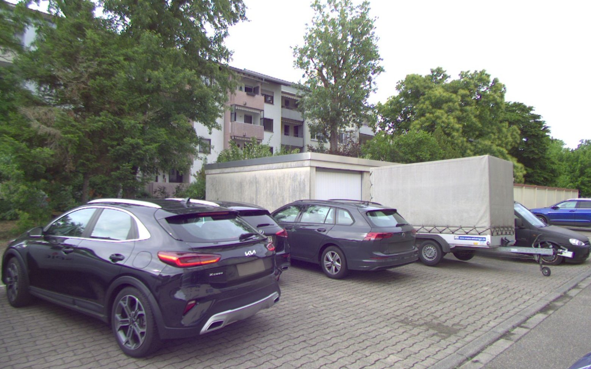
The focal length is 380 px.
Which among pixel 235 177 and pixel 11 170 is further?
pixel 235 177

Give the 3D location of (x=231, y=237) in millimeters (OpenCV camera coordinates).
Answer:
(-712, 574, 4134)

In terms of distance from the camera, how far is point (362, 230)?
6.98 metres

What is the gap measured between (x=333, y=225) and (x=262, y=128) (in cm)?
2801

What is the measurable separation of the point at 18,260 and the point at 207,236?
9.23 ft

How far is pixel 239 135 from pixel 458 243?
2583 centimetres

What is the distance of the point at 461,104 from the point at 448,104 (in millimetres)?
2346

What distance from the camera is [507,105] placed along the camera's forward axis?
41.2m

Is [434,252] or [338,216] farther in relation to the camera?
[434,252]

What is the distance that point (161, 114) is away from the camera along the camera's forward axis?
17.7 metres

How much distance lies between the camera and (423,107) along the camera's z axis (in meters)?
33.7

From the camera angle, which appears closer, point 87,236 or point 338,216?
point 87,236

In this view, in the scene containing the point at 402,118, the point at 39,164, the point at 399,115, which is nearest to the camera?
the point at 39,164

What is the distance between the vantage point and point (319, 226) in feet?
25.2

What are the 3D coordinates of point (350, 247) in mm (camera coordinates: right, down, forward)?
(1021, 1131, 7104)

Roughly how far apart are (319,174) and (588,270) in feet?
21.9

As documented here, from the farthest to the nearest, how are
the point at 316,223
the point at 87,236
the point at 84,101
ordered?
1. the point at 84,101
2. the point at 316,223
3. the point at 87,236

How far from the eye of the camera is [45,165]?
10595 mm

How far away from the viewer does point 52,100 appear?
38.9ft

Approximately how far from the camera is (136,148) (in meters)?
11.6

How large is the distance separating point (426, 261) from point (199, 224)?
259 inches

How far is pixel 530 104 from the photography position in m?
40.3

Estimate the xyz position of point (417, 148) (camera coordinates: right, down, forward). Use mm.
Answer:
(8423, -2414, 26743)
